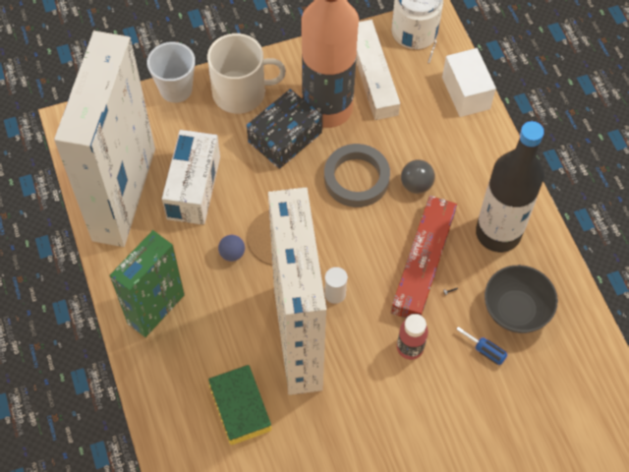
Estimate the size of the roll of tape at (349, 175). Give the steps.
Real size ~ 10.6 cm
Endpoints: (324, 175), (389, 175)
Size in the image = 389 - 324 = 65 px
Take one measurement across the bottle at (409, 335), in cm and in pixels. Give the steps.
Real size ~ 4.1 cm
Endpoints: (399, 333), (426, 340)
Size in the image = sqrt((426 - 399)**2 + (340 - 333)**2) = 28 px
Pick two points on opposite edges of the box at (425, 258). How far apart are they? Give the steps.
Real size ~ 4.6 cm
Endpoints: (410, 253), (438, 263)
Size in the image = sqrt((438 - 410)**2 + (263 - 253)**2) = 30 px
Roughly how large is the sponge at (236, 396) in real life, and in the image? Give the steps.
Real size ~ 10.4 cm
Endpoints: (228, 372), (251, 436)
Size in the image = sqrt((251 - 228)**2 + (436 - 372)**2) = 68 px
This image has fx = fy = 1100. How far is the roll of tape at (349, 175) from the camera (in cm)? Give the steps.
Distance = focal length * real size / size in the image = 1100 * 10.6 / 65 = 179.4 cm
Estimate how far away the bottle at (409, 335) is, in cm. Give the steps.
Distance = focal length * real size / size in the image = 1100 * 4.1 / 28 = 161.1 cm
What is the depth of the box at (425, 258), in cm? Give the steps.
Distance = focal length * real size / size in the image = 1100 * 4.6 / 30 = 168.7 cm
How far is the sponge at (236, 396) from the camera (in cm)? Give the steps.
Distance = focal length * real size / size in the image = 1100 * 10.4 / 68 = 168.2 cm
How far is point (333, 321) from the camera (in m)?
1.718
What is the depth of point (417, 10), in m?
1.865
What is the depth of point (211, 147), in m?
1.780
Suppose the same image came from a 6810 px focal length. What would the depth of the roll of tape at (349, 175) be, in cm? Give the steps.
Distance = focal length * real size / size in the image = 6810 * 10.6 / 65 = 1110.6 cm
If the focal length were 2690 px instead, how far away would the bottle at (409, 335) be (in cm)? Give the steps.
Distance = focal length * real size / size in the image = 2690 * 4.1 / 28 = 393.9 cm
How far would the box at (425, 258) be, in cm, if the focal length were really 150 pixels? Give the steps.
Distance = focal length * real size / size in the image = 150 * 4.6 / 30 = 23.0 cm
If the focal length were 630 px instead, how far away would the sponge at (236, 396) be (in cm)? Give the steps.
Distance = focal length * real size / size in the image = 630 * 10.4 / 68 = 96.4 cm
